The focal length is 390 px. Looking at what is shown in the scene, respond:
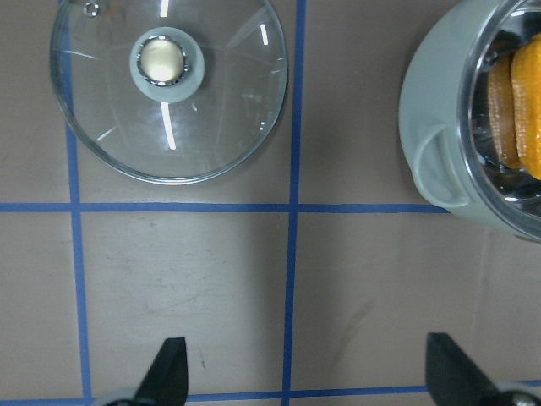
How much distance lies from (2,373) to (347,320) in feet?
1.359

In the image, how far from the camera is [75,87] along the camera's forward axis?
15.96 inches

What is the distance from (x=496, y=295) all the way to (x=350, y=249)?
7.90 inches

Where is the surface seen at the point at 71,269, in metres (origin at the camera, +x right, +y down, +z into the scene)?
(-0.229, 0.076, 0.440)

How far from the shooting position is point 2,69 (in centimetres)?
39.7

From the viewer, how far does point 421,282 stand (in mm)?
478

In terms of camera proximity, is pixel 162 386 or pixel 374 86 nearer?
pixel 162 386

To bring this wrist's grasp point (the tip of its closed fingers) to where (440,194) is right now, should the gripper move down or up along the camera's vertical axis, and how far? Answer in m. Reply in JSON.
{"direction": "up", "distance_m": 0.065}

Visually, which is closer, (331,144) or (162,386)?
(162,386)

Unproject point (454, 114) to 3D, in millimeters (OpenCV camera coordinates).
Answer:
(142, -69, 309)

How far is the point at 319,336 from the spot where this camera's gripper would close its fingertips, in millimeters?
340

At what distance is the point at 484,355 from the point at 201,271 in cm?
38.0

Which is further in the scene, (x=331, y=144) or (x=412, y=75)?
(x=331, y=144)

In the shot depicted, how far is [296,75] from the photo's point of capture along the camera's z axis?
1.382 ft

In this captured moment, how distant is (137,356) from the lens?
0.467 m

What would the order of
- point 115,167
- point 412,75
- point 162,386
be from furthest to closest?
point 115,167 > point 412,75 > point 162,386

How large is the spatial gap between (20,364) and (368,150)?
47.5 cm

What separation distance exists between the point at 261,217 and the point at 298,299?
11.0cm

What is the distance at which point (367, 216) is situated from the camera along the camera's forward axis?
0.457m

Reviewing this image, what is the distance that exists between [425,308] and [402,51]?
0.305 meters

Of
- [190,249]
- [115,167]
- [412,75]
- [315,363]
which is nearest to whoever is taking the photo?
[412,75]

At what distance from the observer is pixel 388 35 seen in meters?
0.420

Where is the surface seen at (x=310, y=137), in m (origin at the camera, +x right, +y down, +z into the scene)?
(0.040, -0.072, 0.434)

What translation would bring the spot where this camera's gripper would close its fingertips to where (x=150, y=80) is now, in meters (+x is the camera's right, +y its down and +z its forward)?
(-0.124, -0.168, 0.192)

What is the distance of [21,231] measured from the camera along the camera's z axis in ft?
1.404

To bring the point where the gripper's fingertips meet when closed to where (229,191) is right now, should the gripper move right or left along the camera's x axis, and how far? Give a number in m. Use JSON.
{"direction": "left", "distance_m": 0.062}

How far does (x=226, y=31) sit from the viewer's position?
40.7cm
